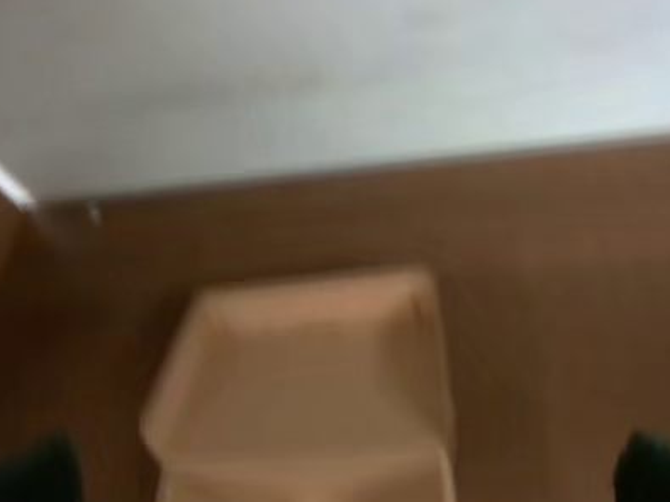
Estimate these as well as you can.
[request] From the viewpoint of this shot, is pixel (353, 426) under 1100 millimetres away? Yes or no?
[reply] yes
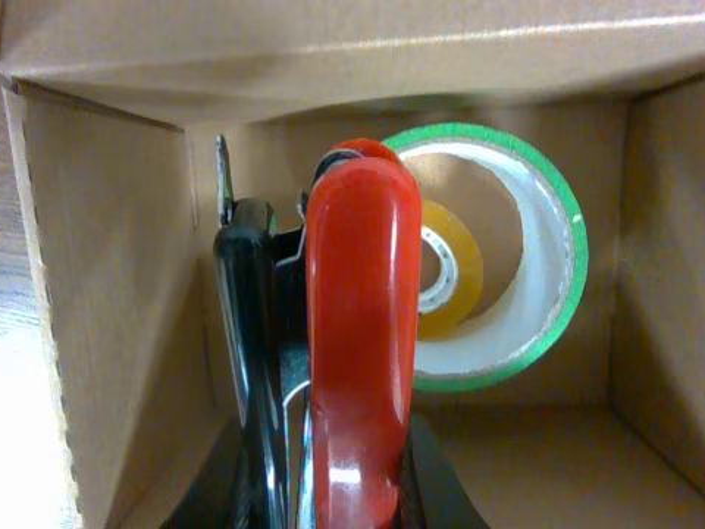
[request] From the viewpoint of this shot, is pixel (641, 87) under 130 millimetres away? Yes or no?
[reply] no
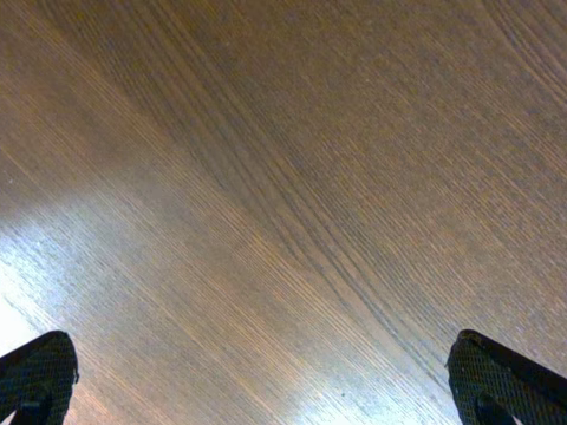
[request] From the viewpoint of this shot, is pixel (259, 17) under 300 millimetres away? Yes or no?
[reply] yes
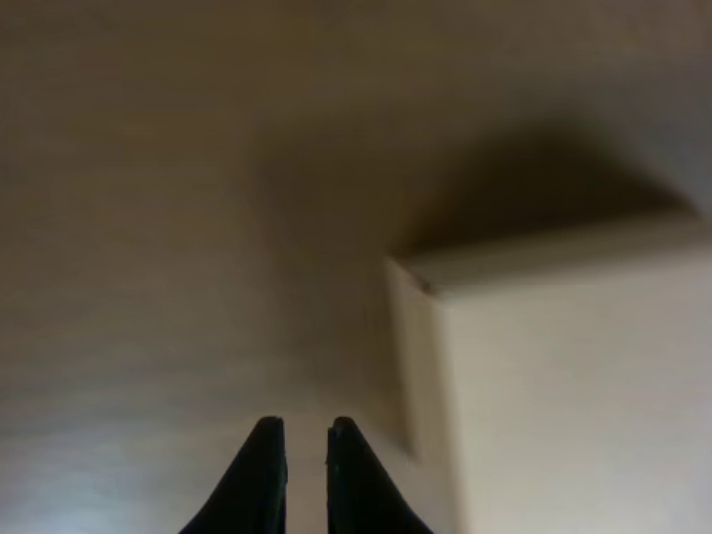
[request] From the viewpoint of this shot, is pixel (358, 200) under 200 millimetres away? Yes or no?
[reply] no
